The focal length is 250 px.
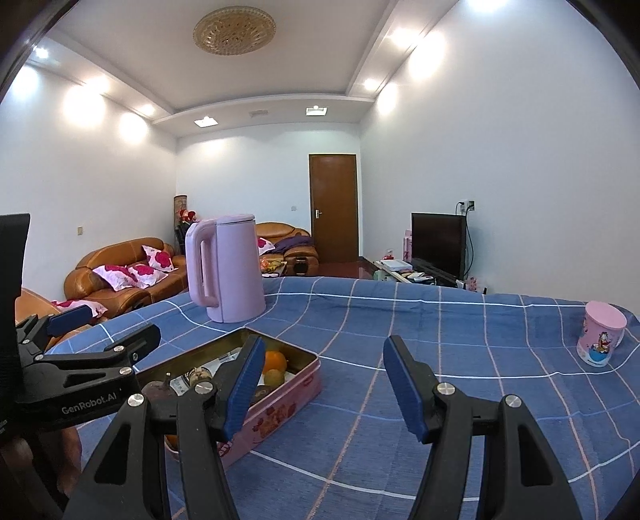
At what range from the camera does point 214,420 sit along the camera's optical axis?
6.3cm

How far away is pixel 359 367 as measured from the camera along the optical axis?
1.058 feet

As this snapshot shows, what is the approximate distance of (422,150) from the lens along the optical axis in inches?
79.55

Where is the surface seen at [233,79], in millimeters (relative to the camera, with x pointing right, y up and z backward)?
(-1189, 2598, -2323)

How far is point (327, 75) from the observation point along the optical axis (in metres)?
2.470

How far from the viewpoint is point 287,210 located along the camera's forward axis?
426.4 centimetres

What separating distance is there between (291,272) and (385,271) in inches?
56.25

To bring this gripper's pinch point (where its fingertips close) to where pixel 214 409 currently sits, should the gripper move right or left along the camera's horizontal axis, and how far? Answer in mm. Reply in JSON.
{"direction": "left", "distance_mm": 38}

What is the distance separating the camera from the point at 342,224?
4.450 metres

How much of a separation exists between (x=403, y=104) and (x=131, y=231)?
3879mm

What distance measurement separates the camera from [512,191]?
1041 mm

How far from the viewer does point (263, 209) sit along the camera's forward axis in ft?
13.774

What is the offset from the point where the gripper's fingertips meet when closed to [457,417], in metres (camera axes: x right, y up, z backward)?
(0.042, -0.009, 0.068)

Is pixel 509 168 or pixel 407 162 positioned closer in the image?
pixel 509 168

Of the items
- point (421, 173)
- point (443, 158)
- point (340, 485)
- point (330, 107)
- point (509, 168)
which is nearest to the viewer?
point (340, 485)

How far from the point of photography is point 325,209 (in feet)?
14.307

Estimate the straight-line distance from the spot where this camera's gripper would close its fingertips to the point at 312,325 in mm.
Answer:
336

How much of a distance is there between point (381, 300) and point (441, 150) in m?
1.893

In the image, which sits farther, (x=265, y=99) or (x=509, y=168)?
(x=265, y=99)

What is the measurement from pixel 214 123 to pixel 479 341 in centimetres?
476.9

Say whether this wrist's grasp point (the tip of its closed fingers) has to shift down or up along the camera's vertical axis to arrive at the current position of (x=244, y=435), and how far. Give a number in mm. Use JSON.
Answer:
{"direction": "down", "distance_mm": 109}

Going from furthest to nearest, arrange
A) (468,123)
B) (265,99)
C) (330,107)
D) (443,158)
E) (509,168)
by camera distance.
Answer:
(330,107) → (265,99) → (443,158) → (468,123) → (509,168)

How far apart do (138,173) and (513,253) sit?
441.7 centimetres

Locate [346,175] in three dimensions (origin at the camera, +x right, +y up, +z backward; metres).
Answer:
(0.443, 1.855, -4.277)

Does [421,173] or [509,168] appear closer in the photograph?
[509,168]

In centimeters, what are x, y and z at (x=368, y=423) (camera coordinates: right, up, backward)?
(4.8, -15.5, -22.1)

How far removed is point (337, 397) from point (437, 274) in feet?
5.579
